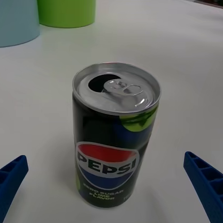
Q: How wide do my fingers need to spread to hold the can located at column 115, row 134?
A. 4.9 centimeters
B. 9.8 centimeters
C. 6.9 centimeters
A: A. 4.9 centimeters
